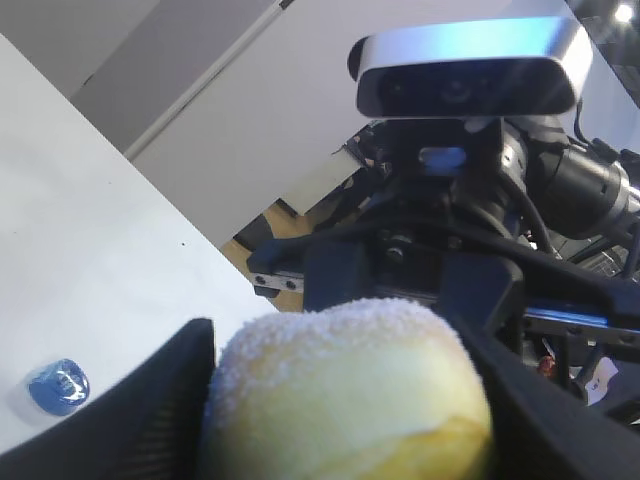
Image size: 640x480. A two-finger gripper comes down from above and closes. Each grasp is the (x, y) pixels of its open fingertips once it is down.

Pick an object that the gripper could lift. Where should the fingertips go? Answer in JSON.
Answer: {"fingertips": [[31, 361], [80, 419]]}

